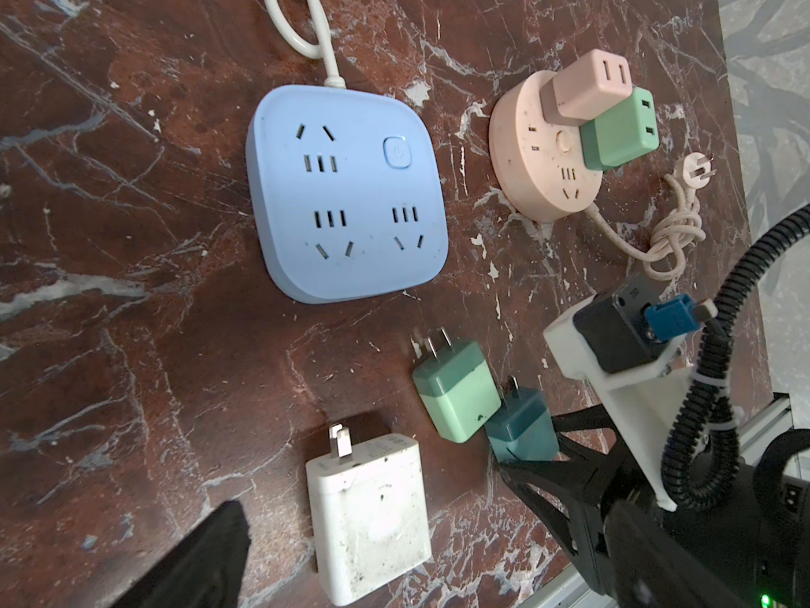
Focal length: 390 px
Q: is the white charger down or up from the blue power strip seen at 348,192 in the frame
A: Down.
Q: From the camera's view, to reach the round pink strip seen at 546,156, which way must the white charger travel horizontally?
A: Right.
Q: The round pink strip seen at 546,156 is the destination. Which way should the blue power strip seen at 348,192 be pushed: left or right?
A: Right.
